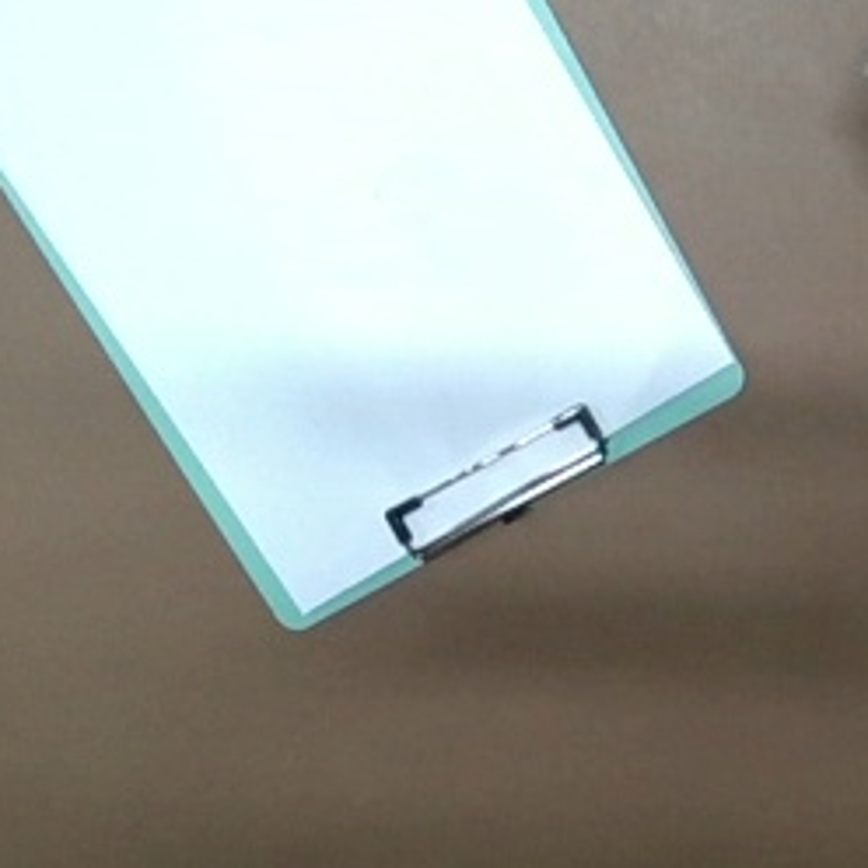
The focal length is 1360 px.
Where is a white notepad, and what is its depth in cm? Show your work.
Pixel: (250, 50)
Edges: (71, 289), (554, 21)
Size in the image = sqrt((554 - 71)**2 + (289 - 21)**2) = 552 px
Actual size ~ 22.0 cm
Distance = focal length * actual size / size in the image = 1360 * 22.0 / 552 = 54.2 cm
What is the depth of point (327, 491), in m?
0.563
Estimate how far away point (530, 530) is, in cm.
57.0
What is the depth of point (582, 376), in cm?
55.3
